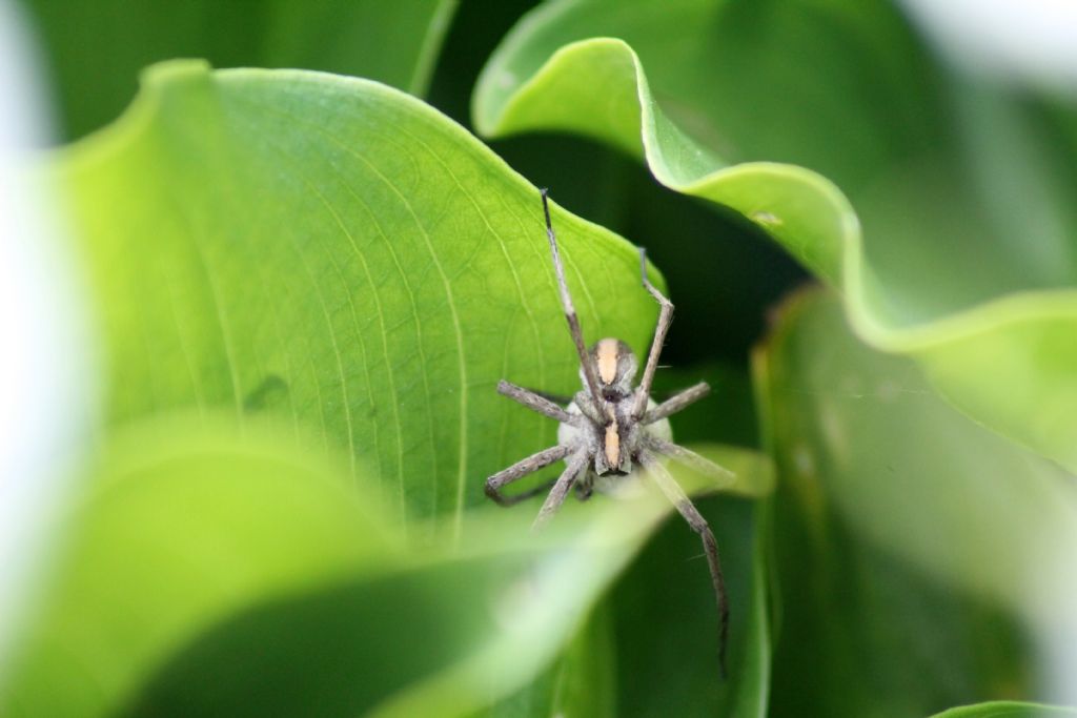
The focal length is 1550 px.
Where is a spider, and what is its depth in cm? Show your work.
Pixel: (615, 427)
Endpoints: (542, 189), (723, 672)
Span in the image = sqrt((723 - 542)^2 + (672 - 189)^2) = 516 px
Actual span ≈ 4.9 cm
Depth = focal length * actual span / span in the image = 1550 * 4.9 / 516 = 14.7 cm
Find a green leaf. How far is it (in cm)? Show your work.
Pixel: (337, 273)
Endpoints: (60, 170), (642, 351)
Span in the image = sqrt((642 - 60)^2 + (351 - 170)^2) = 609 px
Actual span ≈ 4.5 cm
Depth = focal length * actual span / span in the image = 1550 * 4.5 / 609 = 11.5 cm
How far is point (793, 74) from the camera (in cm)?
14.5
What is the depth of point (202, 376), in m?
0.115
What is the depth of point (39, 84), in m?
0.134
